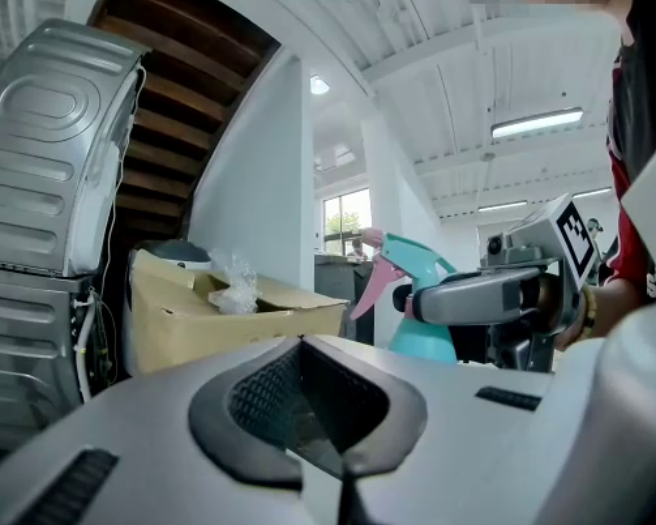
**Question:** Is the surface at (x=453, y=243) nearer the camera than the surface at (x=193, y=140), or is it the reverse?
**Answer:** surface at (x=193, y=140)

**Question:** Measure the surface at (x=193, y=140) to the surface at (x=157, y=221), straight line. (Unit: inches) Number only.
**Answer:** 39.8

**Question:** What distance separates the surface at (x=163, y=320) from the camera (inches)? Number only.
**Answer:** 10.7

**Question:** how far behind the surface at (x=226, y=265), depth-wise, is the surface at (x=446, y=223) (inches)? Number only.
**Answer:** 214.2

